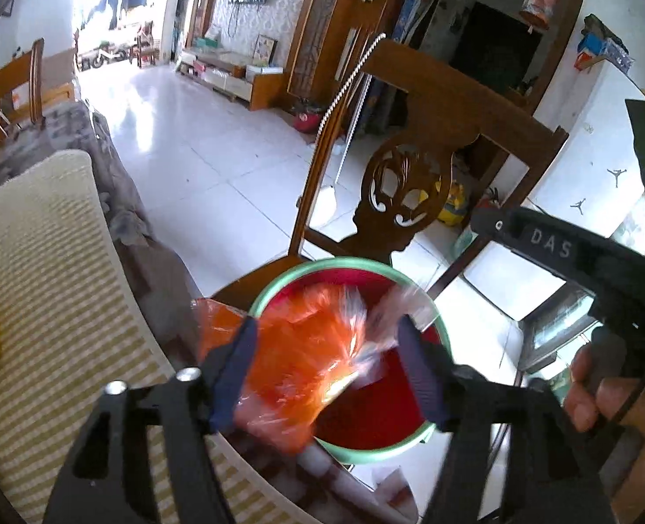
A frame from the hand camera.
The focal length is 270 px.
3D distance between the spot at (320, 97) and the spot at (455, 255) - 174.2 cm.
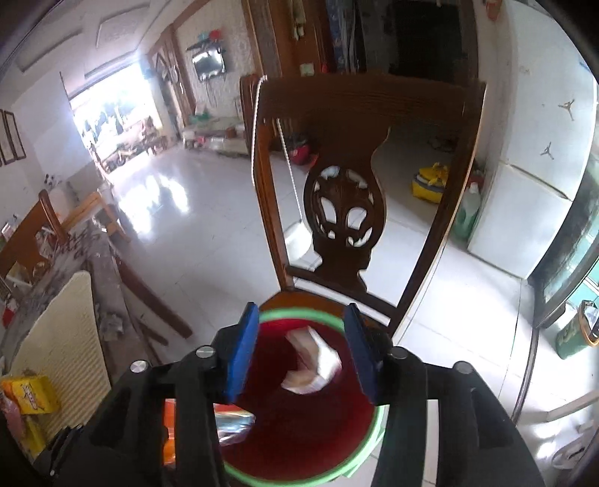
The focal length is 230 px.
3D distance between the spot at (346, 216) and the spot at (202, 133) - 318.1 cm.
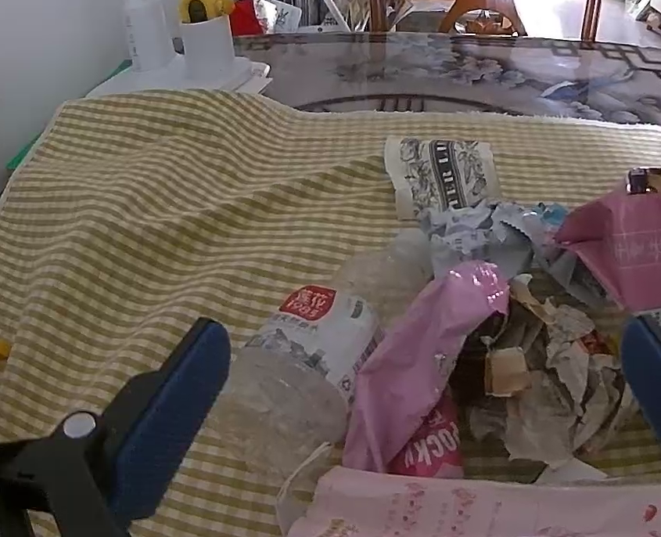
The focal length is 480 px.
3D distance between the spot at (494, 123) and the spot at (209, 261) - 31.0 cm.
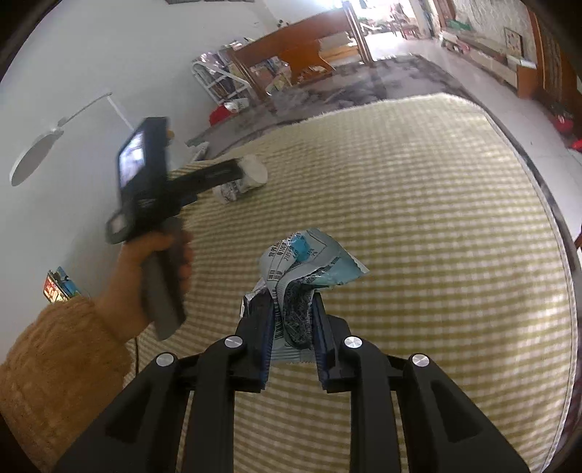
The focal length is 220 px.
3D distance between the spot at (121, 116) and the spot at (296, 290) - 72.4 cm.
